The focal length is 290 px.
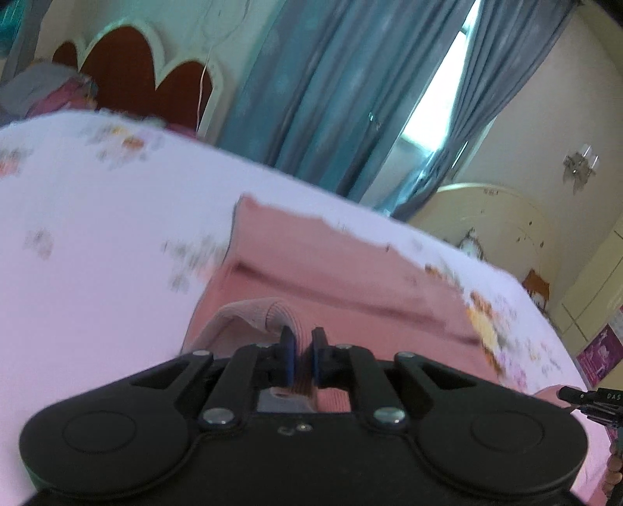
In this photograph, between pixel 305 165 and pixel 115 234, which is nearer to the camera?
pixel 115 234

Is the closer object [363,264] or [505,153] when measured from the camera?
[363,264]

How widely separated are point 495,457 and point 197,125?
1.67 meters

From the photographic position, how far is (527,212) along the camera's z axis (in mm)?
1573

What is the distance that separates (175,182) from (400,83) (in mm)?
1294

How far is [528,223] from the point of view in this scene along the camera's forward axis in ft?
5.28

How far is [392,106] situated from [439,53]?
419 millimetres

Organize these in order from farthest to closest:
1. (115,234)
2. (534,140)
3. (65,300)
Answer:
(534,140), (115,234), (65,300)

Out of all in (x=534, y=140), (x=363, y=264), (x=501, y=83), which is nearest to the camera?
(x=363, y=264)

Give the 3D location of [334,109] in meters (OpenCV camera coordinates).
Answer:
(0.152, -0.781, 1.315)

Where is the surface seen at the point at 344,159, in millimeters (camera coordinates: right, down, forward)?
(212, -550, 1453)

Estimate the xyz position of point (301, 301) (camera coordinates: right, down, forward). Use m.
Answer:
(-0.004, 0.048, 0.362)

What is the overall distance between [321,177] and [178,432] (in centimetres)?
157.6

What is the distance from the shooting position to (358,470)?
44 millimetres

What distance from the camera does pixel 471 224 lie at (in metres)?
1.66

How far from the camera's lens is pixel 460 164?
1545 millimetres

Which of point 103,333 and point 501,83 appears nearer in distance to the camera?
point 103,333

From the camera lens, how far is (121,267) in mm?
272

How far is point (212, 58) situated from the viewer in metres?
1.19

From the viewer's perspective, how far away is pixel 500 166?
148.8 centimetres

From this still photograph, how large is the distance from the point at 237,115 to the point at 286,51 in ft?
1.39

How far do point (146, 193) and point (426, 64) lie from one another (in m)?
1.44

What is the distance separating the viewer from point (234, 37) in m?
1.15
